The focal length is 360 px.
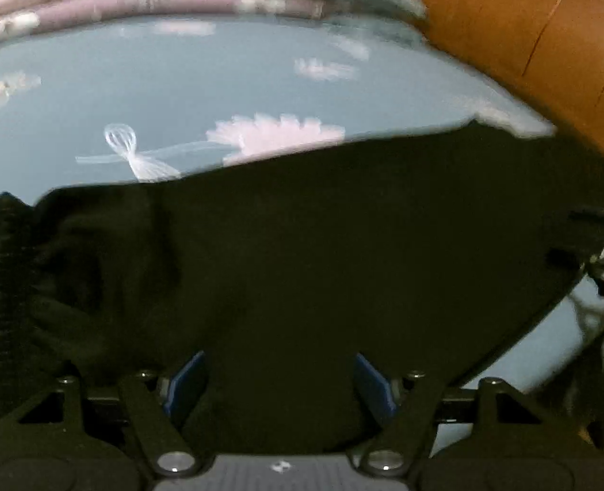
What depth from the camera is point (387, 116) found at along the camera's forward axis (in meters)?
0.456

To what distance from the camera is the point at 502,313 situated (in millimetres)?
218

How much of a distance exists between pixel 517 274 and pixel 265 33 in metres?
0.790

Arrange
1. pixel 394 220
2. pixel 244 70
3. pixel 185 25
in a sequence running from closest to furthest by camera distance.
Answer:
pixel 394 220, pixel 244 70, pixel 185 25

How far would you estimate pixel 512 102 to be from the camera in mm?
897

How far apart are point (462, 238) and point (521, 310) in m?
0.076

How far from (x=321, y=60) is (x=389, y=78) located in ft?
0.444

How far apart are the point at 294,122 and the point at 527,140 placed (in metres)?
0.442

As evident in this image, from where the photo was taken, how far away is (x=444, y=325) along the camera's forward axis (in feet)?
0.655

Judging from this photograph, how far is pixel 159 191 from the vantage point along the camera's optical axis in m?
0.213

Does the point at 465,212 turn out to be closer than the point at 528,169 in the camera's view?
Yes

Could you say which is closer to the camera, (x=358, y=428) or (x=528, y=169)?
(x=358, y=428)

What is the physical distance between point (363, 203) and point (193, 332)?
0.528ft

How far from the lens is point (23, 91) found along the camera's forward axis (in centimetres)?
34.8

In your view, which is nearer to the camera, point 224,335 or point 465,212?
point 224,335

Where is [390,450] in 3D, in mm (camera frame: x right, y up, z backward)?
(18, -40, -60)

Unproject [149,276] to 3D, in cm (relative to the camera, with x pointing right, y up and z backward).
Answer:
(-7.8, -1.5, -16.9)

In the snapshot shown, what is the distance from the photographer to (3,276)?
12.2cm

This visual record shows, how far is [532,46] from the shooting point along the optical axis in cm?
77.9

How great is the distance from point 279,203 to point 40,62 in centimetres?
58.4

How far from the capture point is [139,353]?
0.140m

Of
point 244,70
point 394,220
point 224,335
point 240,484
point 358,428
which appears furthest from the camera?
point 244,70

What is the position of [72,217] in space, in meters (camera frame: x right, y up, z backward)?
(-0.127, 0.018, -0.168)
